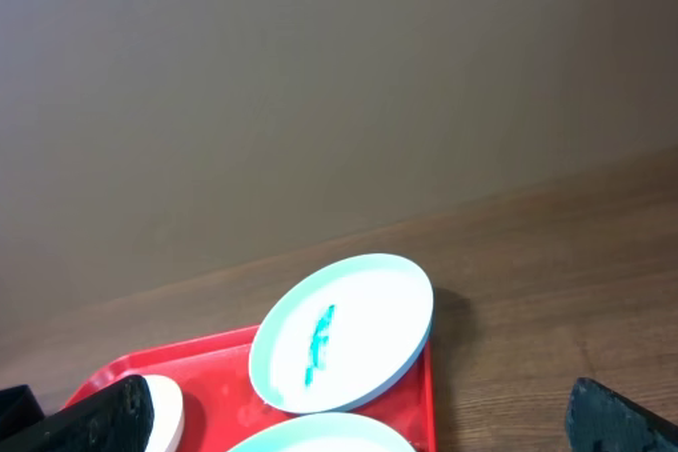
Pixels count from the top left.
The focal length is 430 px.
From the tips of the fingers, how far is it to the red tray at pixel (205, 362)? Give it in cm. Number only. 40.7
